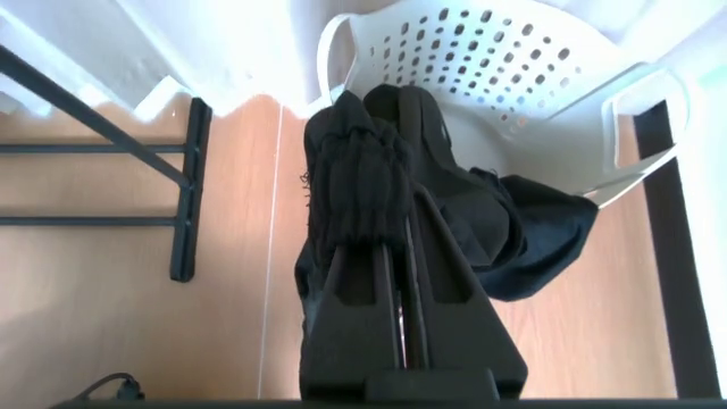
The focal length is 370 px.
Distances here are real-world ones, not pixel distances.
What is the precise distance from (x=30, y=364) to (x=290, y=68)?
29.82 inches

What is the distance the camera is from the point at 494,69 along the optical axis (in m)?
0.658

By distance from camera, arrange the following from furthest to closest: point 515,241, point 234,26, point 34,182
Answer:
point 34,182
point 234,26
point 515,241

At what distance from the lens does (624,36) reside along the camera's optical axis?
0.557m

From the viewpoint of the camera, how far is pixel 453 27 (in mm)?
594

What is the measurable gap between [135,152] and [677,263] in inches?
39.38

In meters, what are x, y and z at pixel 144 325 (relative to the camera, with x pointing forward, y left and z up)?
(0.725, 0.430, -0.239)

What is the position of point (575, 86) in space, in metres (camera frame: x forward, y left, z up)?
(0.578, -0.334, 0.185)

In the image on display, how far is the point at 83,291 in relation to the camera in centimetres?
74.0

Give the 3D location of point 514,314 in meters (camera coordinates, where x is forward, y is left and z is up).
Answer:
(0.728, -0.298, -0.216)

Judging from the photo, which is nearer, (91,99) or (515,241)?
(515,241)

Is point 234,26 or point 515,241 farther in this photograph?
point 234,26

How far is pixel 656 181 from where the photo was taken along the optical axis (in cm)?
76.9

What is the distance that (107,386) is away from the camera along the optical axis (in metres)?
0.697

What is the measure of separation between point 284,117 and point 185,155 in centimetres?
22.4

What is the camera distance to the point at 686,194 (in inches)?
28.11

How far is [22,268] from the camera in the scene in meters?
0.750

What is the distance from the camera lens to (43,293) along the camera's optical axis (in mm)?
739

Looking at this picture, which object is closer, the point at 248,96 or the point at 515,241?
the point at 515,241

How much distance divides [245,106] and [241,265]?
1.170 feet

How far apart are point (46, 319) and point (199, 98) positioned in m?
0.542

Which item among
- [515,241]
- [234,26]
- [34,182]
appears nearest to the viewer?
[515,241]

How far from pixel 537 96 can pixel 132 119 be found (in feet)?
2.782
